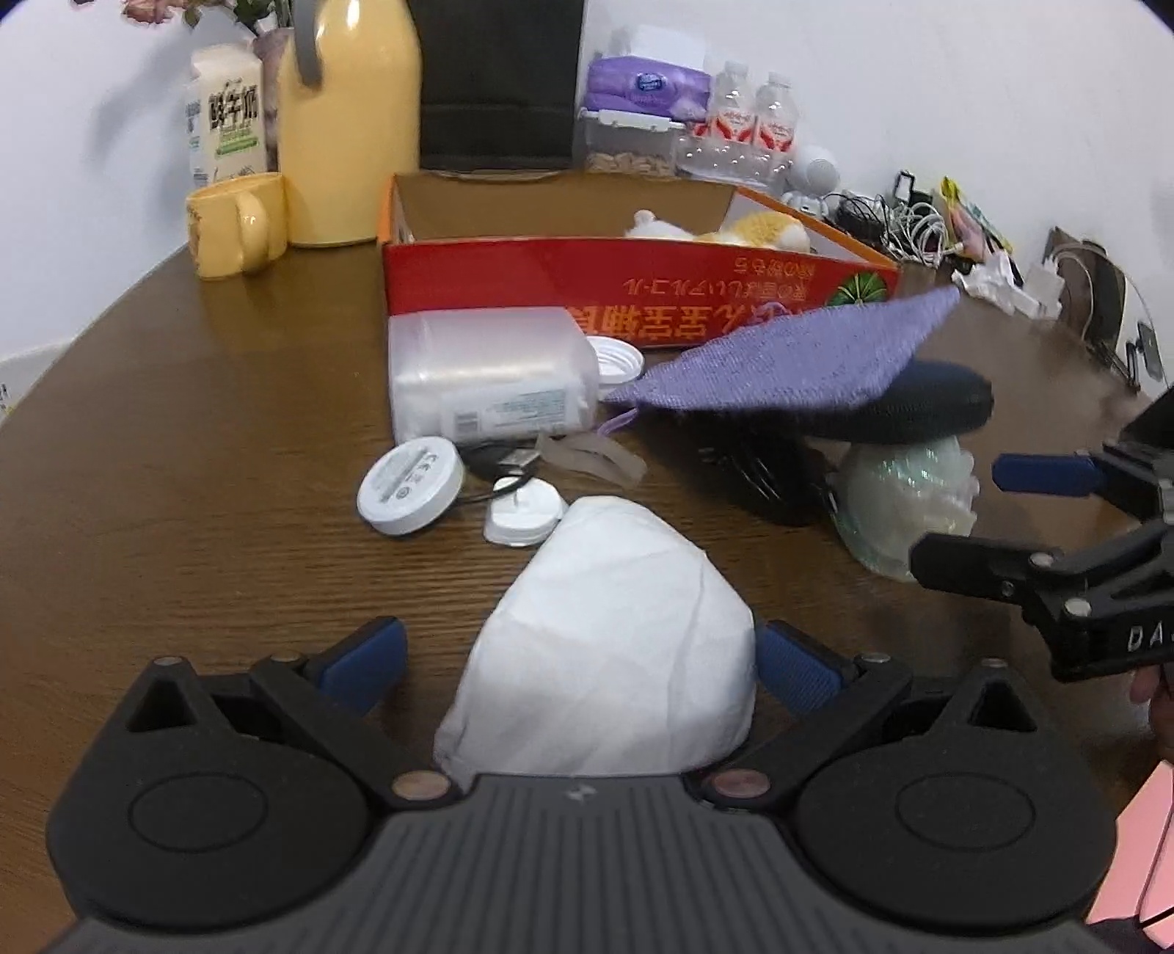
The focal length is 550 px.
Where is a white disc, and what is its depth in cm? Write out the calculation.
Position in the image: (410, 493)
Opposite edges: (367, 522), (456, 448)
Span in the image = √((456 − 367)² + (522 − 448)²) = 116 px
Actual span ≈ 4.0 cm
Distance from the camera = focal length × actual span ÷ span in the image = 550 × 4.0 ÷ 116 = 19.0 cm
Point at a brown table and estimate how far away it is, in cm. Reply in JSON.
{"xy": [183, 454], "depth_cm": 20.7}
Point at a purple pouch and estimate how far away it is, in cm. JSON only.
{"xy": [792, 360], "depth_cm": 18.3}
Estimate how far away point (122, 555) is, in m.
0.16
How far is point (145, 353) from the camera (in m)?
0.28
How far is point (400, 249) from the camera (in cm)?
21.7
